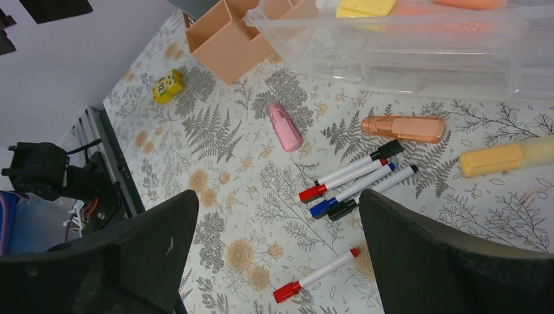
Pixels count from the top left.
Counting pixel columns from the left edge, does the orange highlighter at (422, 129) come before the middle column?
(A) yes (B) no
B
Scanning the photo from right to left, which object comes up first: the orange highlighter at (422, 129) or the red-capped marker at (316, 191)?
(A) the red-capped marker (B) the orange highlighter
B
